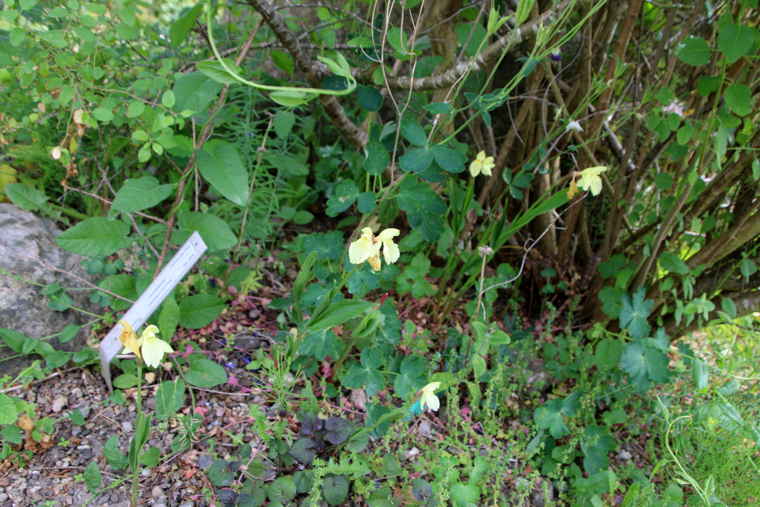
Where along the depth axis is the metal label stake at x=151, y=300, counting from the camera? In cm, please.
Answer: 51.0 cm.
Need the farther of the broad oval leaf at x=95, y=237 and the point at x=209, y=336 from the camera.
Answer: The point at x=209, y=336.
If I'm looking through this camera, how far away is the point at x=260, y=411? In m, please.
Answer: 0.562 m.
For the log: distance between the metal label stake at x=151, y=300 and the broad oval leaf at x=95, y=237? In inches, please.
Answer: 4.0 in.
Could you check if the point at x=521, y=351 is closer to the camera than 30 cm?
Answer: No.
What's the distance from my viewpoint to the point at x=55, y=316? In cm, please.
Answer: 57.3 cm.
